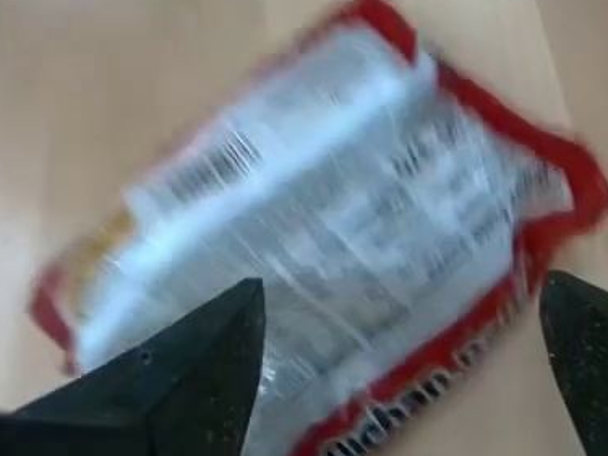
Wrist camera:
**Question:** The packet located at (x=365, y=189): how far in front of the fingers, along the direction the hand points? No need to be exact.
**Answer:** ~3 centimeters

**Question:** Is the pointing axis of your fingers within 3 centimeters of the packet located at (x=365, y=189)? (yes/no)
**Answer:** yes

